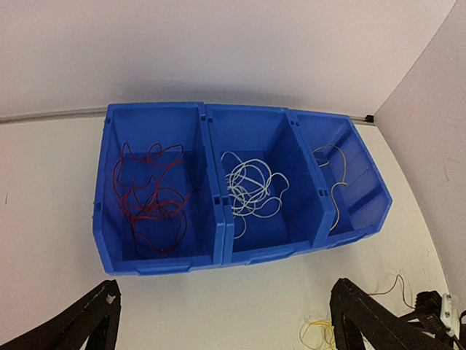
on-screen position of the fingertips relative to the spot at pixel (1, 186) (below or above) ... below
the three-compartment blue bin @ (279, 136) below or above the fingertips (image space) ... above
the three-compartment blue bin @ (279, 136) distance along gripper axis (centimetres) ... 37
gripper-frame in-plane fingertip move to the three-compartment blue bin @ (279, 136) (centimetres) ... right 10, down 5
